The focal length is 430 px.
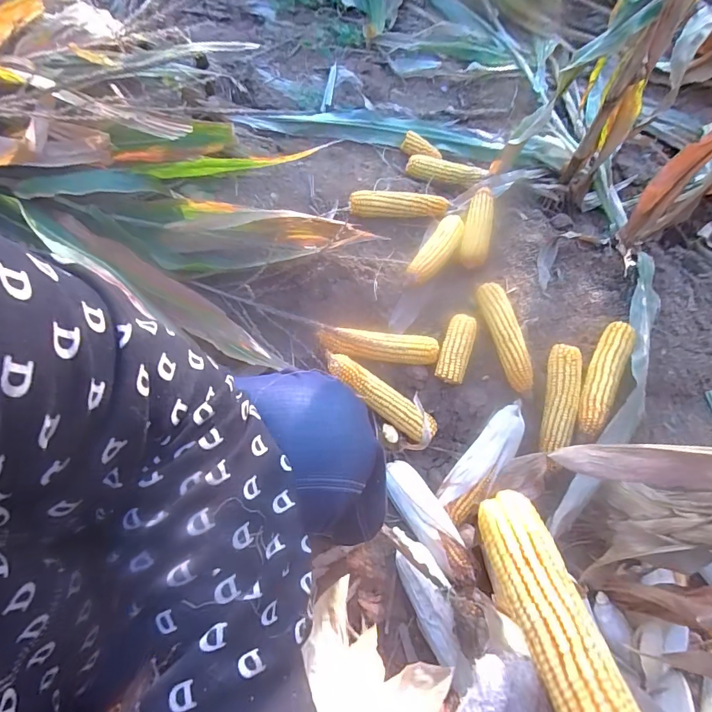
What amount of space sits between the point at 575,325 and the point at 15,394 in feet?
2.899

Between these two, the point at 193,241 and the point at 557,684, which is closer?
the point at 557,684

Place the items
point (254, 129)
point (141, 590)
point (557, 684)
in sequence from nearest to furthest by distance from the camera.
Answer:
point (141, 590) → point (557, 684) → point (254, 129)

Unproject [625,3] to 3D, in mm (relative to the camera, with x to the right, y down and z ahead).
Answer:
(451, -590, 713)

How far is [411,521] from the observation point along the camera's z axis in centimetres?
70.7

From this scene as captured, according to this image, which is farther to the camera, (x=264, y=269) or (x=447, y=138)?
(x=447, y=138)

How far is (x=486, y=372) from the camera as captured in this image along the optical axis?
80.9cm

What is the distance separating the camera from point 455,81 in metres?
1.159

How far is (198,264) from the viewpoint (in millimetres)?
851

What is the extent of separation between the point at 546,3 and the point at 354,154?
2.374 feet

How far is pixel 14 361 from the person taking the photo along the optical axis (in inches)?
6.05

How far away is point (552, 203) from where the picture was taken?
40.28 inches

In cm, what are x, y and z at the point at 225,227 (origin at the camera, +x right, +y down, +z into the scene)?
(-26.2, -25.7, 84.8)

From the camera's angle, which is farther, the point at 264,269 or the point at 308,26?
the point at 308,26

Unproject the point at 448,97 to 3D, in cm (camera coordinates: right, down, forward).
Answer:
(25.4, -70.6, 116.2)

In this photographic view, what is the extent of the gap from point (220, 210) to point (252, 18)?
786mm

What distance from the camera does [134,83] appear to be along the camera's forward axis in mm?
996

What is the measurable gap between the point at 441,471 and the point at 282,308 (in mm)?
444

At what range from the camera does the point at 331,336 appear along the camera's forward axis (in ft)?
2.625

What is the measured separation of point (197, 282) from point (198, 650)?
758mm

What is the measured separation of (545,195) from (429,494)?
29.75 inches

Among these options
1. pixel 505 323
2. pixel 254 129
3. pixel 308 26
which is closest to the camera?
pixel 505 323

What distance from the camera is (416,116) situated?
3.703 feet
